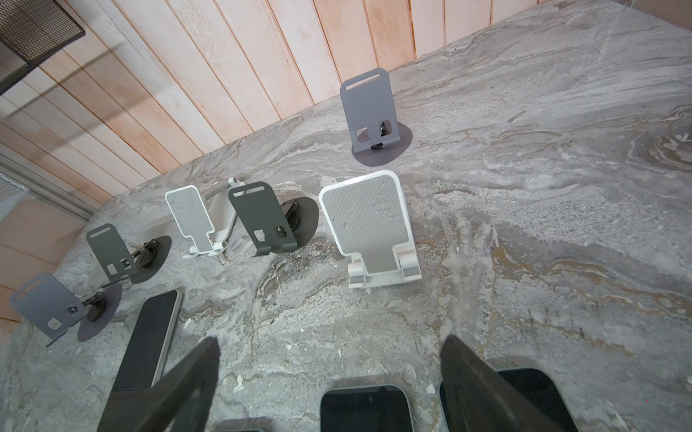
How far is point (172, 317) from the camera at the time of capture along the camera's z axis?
0.317 meters

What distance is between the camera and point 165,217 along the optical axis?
482 millimetres

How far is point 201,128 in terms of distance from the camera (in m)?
0.527

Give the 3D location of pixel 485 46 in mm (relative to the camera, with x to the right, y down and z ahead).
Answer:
(242, -240, 373)

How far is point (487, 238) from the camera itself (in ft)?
0.728

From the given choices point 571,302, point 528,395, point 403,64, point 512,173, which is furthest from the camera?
point 403,64

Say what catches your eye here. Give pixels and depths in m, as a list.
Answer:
- white stand (368, 220): 0.203 m

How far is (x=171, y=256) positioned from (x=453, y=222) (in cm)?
42.5

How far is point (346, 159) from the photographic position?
0.361 metres

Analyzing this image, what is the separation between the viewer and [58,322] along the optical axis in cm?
35.0

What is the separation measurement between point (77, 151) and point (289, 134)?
51.9 centimetres

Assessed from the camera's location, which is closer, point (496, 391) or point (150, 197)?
point (496, 391)

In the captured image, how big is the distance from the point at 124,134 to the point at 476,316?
70.4 centimetres

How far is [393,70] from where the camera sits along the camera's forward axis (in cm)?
44.4

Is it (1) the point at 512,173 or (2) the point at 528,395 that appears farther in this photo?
(1) the point at 512,173

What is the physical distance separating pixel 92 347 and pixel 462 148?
0.578 meters

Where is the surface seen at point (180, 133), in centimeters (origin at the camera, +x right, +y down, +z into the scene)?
(-32.8, -16.2, 53.4)

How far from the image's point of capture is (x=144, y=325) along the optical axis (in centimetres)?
32.6
